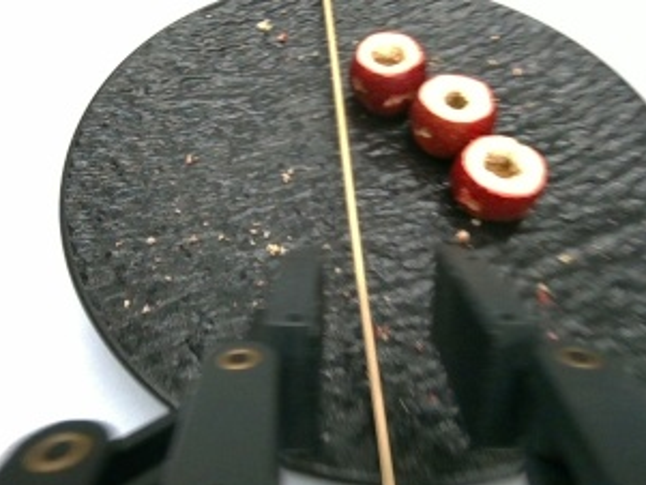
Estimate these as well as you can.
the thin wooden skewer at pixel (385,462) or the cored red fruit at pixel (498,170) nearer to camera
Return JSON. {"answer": "thin wooden skewer"}
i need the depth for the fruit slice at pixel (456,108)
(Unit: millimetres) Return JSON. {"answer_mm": 169}
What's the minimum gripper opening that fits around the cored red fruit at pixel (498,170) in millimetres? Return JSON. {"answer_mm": 30}
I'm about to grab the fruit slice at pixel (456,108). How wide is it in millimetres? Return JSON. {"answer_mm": 29}
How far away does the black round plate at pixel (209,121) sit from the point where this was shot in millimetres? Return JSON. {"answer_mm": 171}
